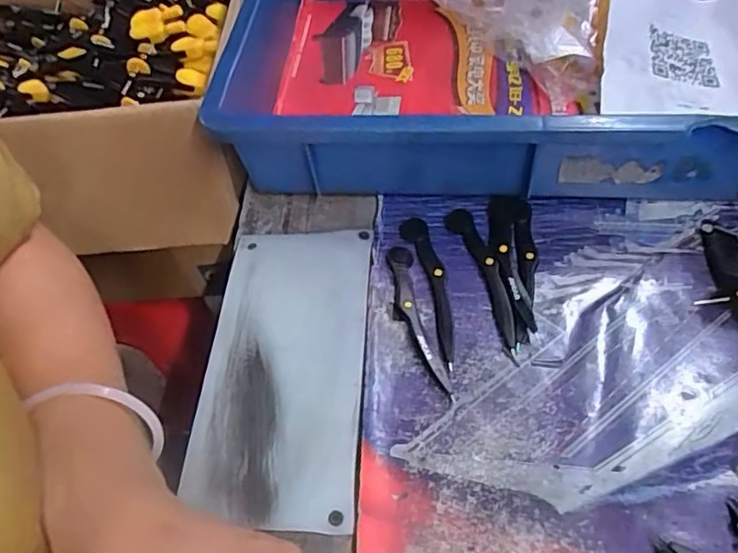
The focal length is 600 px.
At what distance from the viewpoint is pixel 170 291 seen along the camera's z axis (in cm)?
59.4

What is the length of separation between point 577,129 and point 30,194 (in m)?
0.31

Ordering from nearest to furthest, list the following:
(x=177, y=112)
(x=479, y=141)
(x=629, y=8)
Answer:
(x=479, y=141)
(x=177, y=112)
(x=629, y=8)

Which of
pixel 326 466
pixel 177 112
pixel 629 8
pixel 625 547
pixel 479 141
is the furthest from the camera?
pixel 629 8

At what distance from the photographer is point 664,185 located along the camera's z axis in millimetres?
400

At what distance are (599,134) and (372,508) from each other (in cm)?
25.5

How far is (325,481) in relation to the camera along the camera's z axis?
0.32 metres

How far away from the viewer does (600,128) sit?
0.36 meters

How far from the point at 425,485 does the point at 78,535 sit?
168 millimetres

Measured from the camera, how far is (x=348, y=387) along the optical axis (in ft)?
1.16

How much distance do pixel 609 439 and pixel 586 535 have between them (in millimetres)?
55

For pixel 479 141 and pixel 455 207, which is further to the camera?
pixel 455 207

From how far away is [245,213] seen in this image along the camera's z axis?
0.45 meters

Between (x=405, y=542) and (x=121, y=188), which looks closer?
(x=405, y=542)

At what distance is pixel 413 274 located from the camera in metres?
0.40

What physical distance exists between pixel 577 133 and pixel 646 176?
0.235 feet

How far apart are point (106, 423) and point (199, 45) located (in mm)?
343

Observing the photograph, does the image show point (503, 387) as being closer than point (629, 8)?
Yes

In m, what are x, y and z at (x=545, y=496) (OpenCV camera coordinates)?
(0.094, 0.116, 0.306)

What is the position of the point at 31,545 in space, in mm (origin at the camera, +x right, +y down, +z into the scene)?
(-124, 100, 225)

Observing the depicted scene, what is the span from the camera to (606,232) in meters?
0.41

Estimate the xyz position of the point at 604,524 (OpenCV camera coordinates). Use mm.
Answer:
(121, 127, 294)

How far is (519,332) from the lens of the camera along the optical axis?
363 mm
